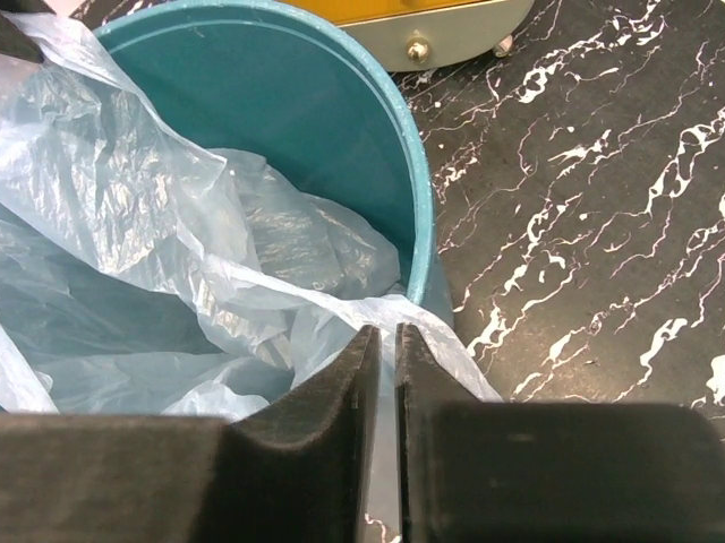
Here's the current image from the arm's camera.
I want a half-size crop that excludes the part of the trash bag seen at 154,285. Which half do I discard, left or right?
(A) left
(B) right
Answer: (A) left
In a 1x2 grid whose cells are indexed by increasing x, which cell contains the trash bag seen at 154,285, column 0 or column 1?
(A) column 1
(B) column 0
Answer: (B) column 0
